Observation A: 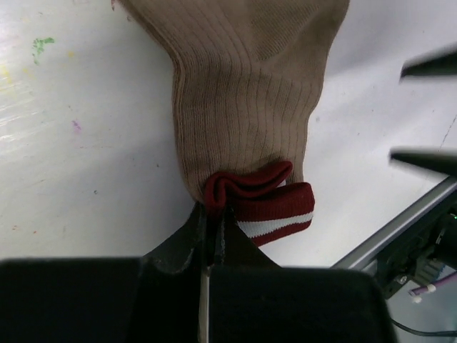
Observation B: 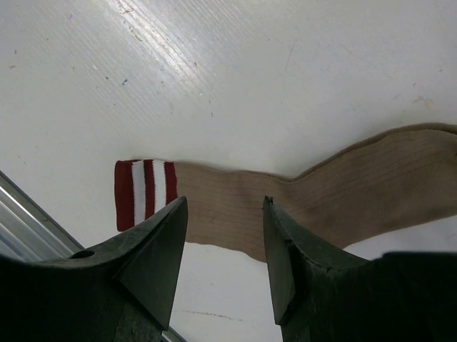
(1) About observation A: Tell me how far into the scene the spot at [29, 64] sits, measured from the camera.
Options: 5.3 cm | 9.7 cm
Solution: 9.7 cm
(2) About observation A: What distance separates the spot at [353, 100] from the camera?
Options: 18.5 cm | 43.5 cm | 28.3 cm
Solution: 18.5 cm
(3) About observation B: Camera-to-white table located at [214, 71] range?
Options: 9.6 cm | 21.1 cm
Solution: 21.1 cm
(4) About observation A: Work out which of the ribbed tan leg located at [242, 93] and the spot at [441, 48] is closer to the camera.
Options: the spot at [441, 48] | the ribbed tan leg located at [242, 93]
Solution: the ribbed tan leg located at [242, 93]
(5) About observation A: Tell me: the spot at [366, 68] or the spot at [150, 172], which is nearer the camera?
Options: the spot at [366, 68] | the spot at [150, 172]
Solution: the spot at [150, 172]
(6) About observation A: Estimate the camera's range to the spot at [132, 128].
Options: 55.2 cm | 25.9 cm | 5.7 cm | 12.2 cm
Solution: 12.2 cm
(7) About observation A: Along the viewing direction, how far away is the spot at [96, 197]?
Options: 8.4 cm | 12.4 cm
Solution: 12.4 cm
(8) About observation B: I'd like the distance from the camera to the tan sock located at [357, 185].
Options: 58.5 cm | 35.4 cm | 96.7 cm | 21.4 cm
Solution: 21.4 cm
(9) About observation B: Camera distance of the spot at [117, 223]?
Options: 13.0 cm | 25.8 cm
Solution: 25.8 cm
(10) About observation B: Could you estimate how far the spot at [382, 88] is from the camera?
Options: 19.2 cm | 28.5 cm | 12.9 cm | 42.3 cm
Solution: 19.2 cm
